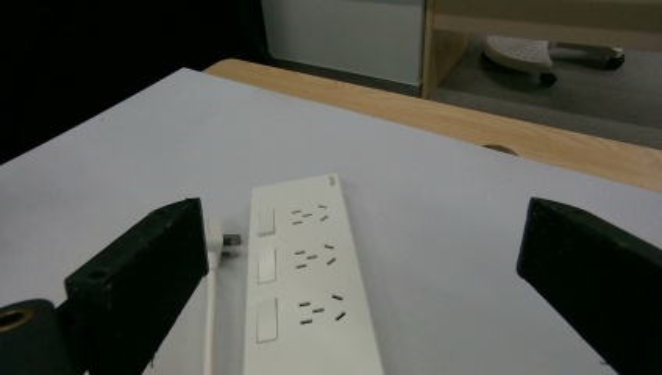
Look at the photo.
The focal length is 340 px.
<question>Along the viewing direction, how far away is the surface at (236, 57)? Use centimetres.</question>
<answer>139.1 centimetres</answer>
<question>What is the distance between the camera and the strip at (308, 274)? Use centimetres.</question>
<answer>25.1 centimetres</answer>
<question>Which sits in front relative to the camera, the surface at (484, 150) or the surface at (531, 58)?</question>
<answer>the surface at (484, 150)</answer>
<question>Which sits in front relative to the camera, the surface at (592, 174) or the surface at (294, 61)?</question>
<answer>the surface at (592, 174)</answer>
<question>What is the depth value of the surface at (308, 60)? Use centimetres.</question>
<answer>170.6 centimetres</answer>
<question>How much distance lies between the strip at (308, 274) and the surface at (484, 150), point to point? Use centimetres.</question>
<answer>23.6 centimetres</answer>
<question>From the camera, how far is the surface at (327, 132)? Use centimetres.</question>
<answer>42.2 centimetres</answer>
